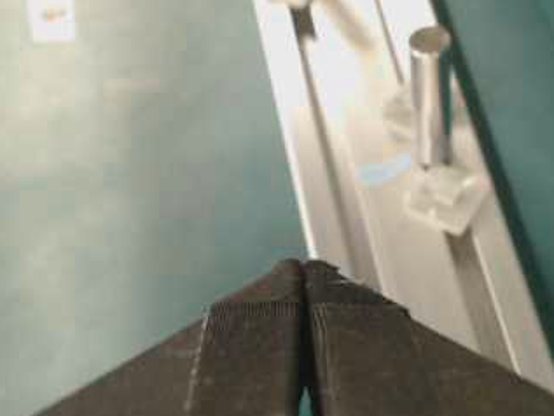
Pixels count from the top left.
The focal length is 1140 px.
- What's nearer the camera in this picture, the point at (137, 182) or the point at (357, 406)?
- The point at (357, 406)
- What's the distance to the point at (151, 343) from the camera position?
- 14 inches
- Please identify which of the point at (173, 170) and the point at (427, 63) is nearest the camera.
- The point at (427, 63)
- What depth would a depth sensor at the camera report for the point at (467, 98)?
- 16 inches
